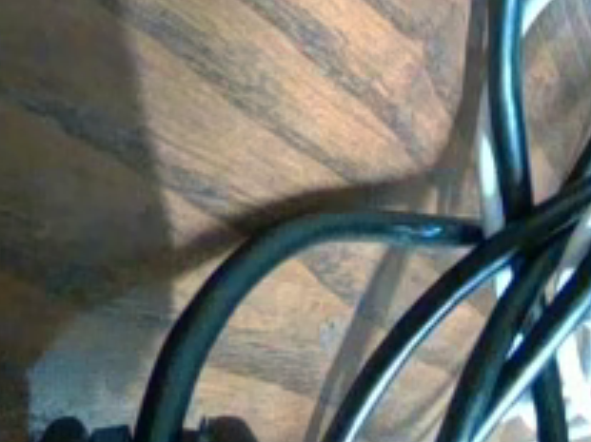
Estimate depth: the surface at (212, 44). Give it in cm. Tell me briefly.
Estimated at 9.1 cm.
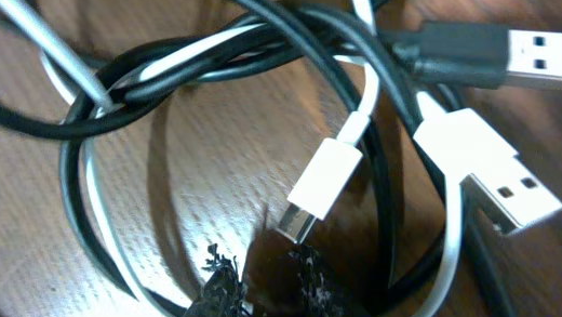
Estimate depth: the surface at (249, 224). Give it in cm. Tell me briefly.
Estimated at 10.2 cm.
